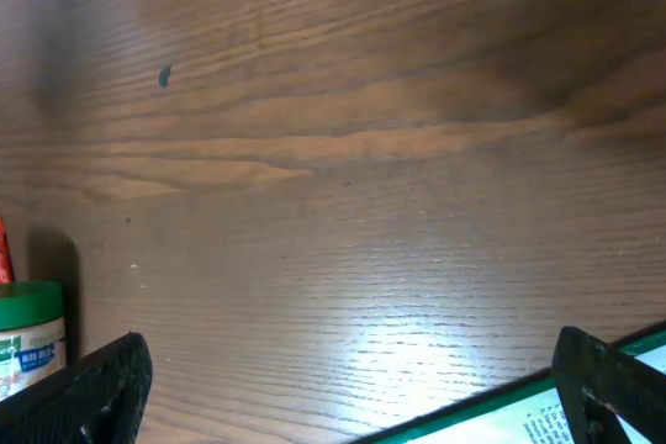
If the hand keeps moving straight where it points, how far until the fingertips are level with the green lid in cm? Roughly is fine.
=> 17
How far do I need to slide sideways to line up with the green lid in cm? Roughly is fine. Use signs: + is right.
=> -24
